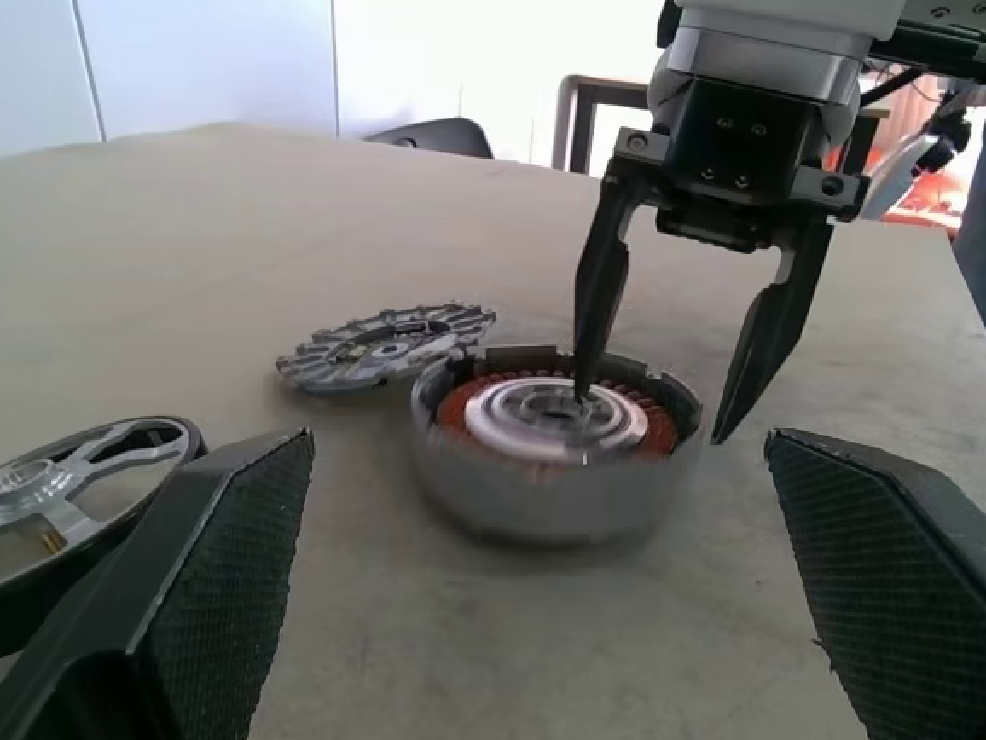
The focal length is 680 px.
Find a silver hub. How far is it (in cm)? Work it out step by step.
Location: (533, 420)
Endpoints: (464, 413), (646, 427)
Apparent size = √((646 − 464)² + (427 − 413)²) = 183 px
Real size ≈ 6.1 cm
Distance = focal length × real size / apparent size = 680 × 6.1 / 183 = 22.7 cm
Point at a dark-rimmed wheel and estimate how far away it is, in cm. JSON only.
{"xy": [21, 534], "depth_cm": 16.0}
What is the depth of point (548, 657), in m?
0.169
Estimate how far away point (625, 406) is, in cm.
23.1
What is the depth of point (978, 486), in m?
0.239
